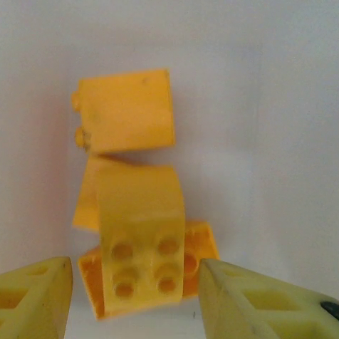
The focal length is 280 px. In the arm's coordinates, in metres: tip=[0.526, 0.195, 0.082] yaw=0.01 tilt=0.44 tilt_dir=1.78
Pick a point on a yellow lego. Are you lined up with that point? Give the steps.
Yellow lego: at (140, 243)
Going straight down, the gripper lands at: (137, 262)
Gap right in the image ≈ 0.001 m
Gap up in the image ≈ 0.007 m
Image right, in the arm's axes = (cos(yaw), sin(yaw)) = (cos(0.01), sin(0.01)) = (1.000, 0.010)
Image up, in the arm's axes = (-sin(yaw), cos(yaw)) = (-0.010, 1.000)
Move = gap right · image right + gap up · image up = 0.001 · (1.000, 0.010) + 0.007 · (-0.010, 1.000) = (0.001, 0.007) m
Target = tip + move = (0.526, 0.195) + (0.001, 0.007) = (0.527, 0.202) m
Length of the move = √(0.001² + 0.007²) = 0.007 m
Lined up (within 0.02 m)? 0.007 < 0.02, so yes
